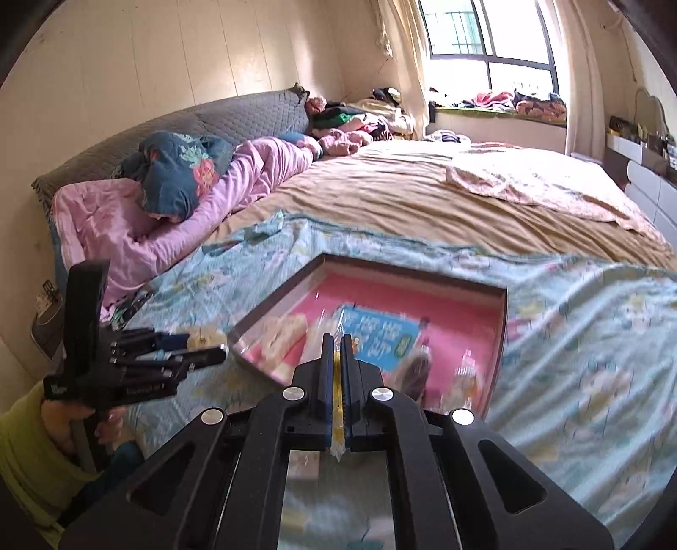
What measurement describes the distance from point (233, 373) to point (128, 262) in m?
0.42

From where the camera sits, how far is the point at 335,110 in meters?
1.84

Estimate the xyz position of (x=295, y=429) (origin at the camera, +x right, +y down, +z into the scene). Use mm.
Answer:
(-12, 45, 68)

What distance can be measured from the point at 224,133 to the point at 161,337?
1.64 metres

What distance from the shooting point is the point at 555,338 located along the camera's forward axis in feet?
0.74

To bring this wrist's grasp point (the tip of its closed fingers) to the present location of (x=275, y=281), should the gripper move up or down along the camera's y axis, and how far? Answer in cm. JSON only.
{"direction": "up", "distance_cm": 3.0}

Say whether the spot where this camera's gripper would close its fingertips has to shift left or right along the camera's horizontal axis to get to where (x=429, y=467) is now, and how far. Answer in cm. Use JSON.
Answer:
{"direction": "right", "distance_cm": 2.1}

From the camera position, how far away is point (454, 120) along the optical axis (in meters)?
2.13

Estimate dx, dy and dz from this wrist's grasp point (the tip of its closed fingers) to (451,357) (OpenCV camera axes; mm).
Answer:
(130, 53, 136)

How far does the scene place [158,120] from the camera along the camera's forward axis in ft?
3.62

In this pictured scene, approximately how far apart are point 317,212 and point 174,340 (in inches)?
22.18

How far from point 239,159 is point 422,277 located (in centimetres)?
85.7

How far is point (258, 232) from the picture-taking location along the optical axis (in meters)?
0.65

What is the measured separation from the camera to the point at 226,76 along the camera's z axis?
4.621 ft

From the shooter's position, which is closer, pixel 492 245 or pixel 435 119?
pixel 492 245

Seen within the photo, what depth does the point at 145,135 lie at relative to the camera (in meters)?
1.04

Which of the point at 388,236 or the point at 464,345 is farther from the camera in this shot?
the point at 388,236

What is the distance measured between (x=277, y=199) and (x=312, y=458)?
34.65 inches

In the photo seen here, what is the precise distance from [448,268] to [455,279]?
0.238ft

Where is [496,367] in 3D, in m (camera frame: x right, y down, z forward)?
(0.157, 0.087, 0.208)

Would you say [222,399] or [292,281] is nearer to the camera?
[222,399]

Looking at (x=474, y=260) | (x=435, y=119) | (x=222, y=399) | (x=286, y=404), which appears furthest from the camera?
(x=435, y=119)

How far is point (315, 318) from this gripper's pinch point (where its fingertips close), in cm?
23.7

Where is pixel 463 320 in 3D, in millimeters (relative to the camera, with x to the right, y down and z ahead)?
(165, 54, 306)

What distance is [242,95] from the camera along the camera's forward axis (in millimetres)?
1546

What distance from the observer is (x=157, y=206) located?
1.669 ft

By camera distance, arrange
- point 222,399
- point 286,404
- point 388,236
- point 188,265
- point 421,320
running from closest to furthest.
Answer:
1. point 286,404
2. point 222,399
3. point 421,320
4. point 388,236
5. point 188,265
